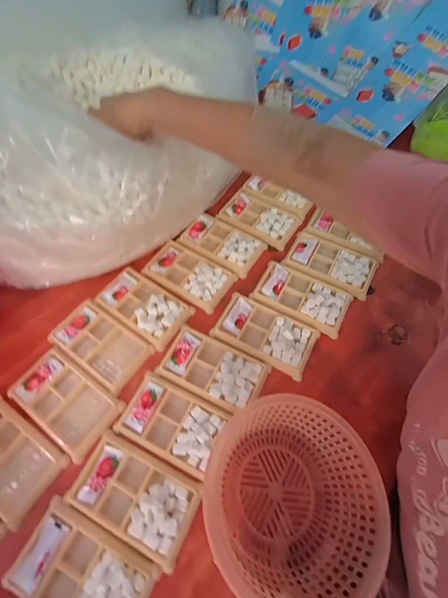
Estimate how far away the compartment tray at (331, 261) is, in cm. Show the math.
Edge pixels: (292, 243), (371, 282)
Real size ≈ 14.1 cm
Size in pixels = √((371 - 292)² + (282 - 243)²) = 88 px
Focal length ≈ 280 px
Depth = focal length × real size / size in pixels = 280 × 14.1 / 88 = 44.9 cm
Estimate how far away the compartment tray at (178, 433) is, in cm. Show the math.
Edge pixels: (128, 403), (210, 451)
Real size ≈ 11.6 cm
Size in pixels = √((210 - 128)² + (451 - 403)²) = 95 px
Depth = focal length × real size / size in pixels = 280 × 11.6 / 95 = 34.2 cm
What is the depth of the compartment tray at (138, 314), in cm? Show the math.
Edge pixels: (111, 281), (177, 332)
Real size ≈ 12.6 cm
Size in pixels = √((177 - 111)² + (332 - 281)²) = 83 px
Depth = focal length × real size / size in pixels = 280 × 12.6 / 83 = 42.5 cm
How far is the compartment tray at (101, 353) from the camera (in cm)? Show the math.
Edge pixels: (67, 316), (135, 373)
Real size ≈ 12.8 cm
Size in pixels = √((135 - 67)² + (373 - 316)²) = 89 px
Depth = focal length × real size / size in pixels = 280 × 12.8 / 89 = 40.3 cm
